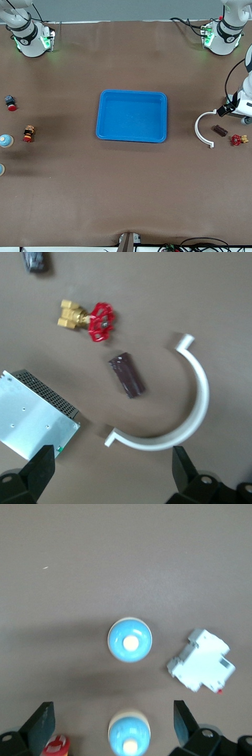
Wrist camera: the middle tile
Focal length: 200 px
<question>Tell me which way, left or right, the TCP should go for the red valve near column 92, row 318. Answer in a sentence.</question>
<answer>To center on the red valve near column 92, row 318, the arm must translate left.</answer>
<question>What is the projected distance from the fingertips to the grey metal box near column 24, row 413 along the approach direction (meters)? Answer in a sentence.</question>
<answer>In the gripper's forward direction, the gap from the tips to the grey metal box near column 24, row 413 measures 0.125 meters.</answer>
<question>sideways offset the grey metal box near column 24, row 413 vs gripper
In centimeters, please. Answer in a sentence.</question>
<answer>With respect to the gripper tips, the lateral displacement of the grey metal box near column 24, row 413 is 13.5 centimeters left.</answer>
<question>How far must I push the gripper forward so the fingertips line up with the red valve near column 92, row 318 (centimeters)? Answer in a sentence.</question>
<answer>In the pointing direction, the distance still to close between the jaws and the red valve near column 92, row 318 is 9.3 centimeters.</answer>
